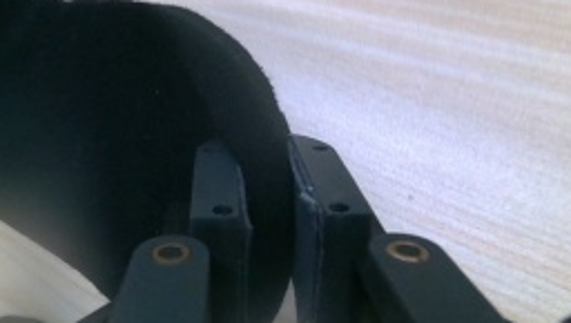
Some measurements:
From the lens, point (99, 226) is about 14.7 cm away.
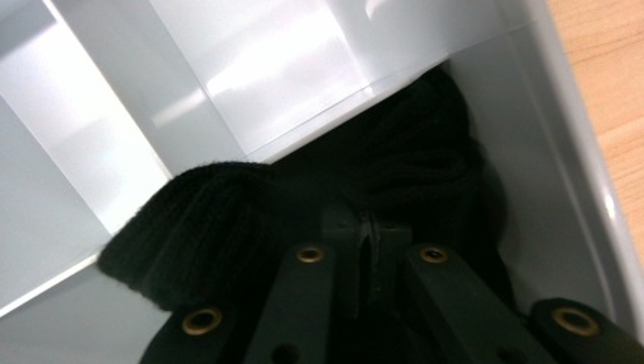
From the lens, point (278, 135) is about 12.0 cm away.
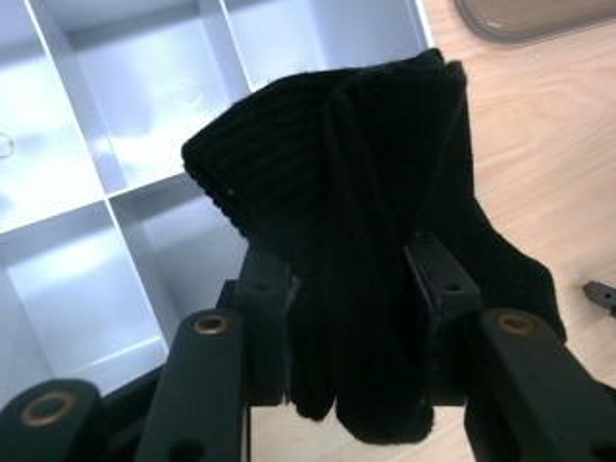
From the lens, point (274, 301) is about 7.5 cm away.
